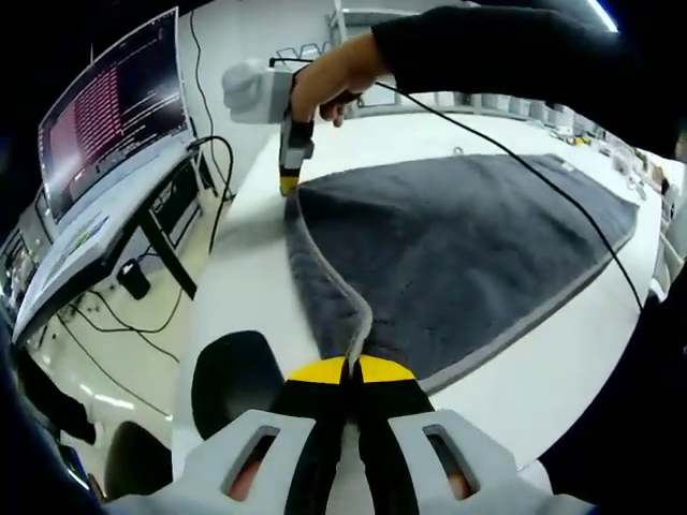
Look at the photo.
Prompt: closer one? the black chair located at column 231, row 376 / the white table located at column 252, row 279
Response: the black chair

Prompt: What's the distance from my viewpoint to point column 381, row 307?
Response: 15.1 cm

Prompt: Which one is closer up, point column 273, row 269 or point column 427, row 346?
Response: point column 427, row 346

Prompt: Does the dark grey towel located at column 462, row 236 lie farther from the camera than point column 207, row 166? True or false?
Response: false

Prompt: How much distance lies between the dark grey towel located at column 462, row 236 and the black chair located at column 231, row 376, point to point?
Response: 21.7 cm

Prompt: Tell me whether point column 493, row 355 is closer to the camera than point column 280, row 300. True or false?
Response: true

